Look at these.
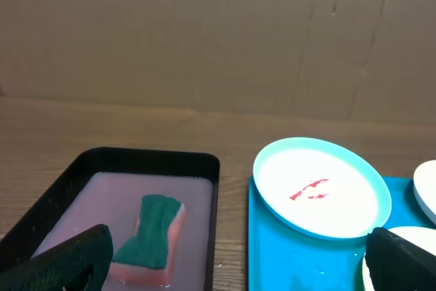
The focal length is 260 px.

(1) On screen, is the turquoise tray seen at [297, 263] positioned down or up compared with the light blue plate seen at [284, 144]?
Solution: down
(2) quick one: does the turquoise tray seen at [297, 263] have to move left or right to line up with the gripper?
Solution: left
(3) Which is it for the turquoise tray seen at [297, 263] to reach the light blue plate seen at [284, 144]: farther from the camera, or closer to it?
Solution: farther
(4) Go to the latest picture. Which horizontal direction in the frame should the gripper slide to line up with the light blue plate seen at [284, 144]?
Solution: right
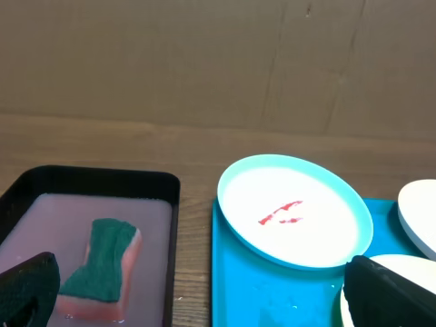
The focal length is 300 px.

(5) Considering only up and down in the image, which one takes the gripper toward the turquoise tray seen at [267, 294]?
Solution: down
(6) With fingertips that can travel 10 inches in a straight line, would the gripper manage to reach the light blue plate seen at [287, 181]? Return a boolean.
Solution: False
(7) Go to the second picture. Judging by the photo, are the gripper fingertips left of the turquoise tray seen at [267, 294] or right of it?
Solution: left
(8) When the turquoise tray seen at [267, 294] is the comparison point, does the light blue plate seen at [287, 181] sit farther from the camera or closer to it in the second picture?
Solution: farther
